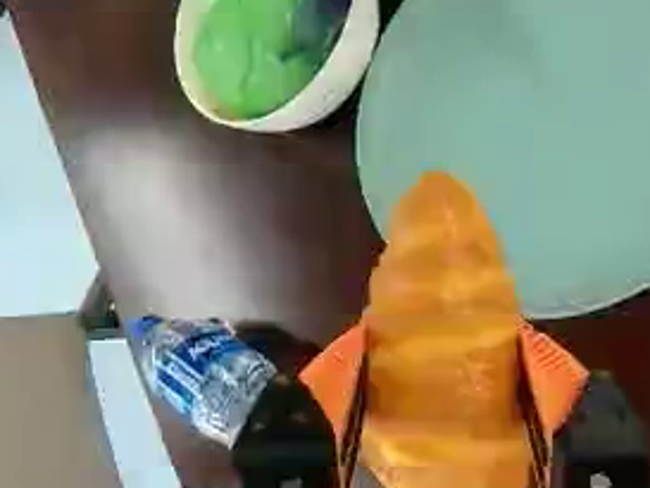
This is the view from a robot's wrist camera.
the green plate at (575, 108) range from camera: 319 millimetres
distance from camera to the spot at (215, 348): 421 millimetres
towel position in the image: not found
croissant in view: yes
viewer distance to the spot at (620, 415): 123 millimetres
